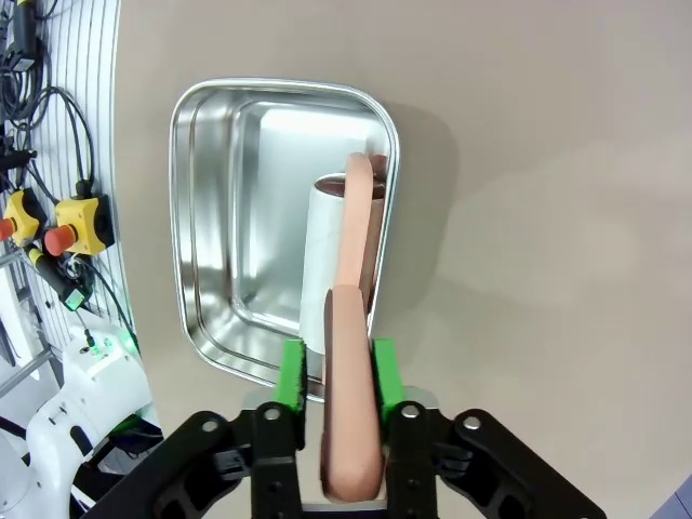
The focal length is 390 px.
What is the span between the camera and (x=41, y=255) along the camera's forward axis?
1.839 ft

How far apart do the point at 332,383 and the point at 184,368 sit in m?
0.282

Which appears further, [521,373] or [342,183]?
[521,373]

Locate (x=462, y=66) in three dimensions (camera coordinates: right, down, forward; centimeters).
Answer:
(6.4, -11.1, 19.2)

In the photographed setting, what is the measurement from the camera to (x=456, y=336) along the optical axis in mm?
257

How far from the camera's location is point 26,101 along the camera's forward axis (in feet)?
1.537

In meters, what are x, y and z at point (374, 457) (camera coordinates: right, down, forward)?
(0.008, 0.056, 0.105)

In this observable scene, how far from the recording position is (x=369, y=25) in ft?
0.645

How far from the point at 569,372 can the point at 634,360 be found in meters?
0.052

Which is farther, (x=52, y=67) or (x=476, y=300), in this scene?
(x=52, y=67)

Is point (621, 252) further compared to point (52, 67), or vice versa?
point (52, 67)

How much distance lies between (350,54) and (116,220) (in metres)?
0.466

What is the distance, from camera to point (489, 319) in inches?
9.68

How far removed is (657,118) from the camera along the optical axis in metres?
0.164

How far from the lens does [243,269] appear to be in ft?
0.934

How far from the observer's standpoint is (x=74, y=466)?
1.507ft

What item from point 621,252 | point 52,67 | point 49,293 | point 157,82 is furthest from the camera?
point 49,293

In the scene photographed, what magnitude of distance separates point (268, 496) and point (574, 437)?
0.943ft

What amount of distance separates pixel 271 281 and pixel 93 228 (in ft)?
1.212

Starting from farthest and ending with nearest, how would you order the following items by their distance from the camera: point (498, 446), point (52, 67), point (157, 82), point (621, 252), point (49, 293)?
point (49, 293) > point (52, 67) > point (157, 82) > point (621, 252) > point (498, 446)

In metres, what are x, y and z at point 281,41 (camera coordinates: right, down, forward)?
(-0.041, -0.140, 0.214)

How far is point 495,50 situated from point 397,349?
0.677 ft

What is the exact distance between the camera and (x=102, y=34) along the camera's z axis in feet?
1.307
